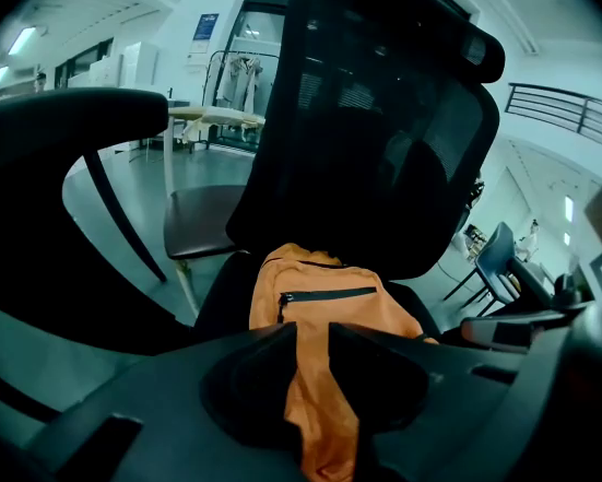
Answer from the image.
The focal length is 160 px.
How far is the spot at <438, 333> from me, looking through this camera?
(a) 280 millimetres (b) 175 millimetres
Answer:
a
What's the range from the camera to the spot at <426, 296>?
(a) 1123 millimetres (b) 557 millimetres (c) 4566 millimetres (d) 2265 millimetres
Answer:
a
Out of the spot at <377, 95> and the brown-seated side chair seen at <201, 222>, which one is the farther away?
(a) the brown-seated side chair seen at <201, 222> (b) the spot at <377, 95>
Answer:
a
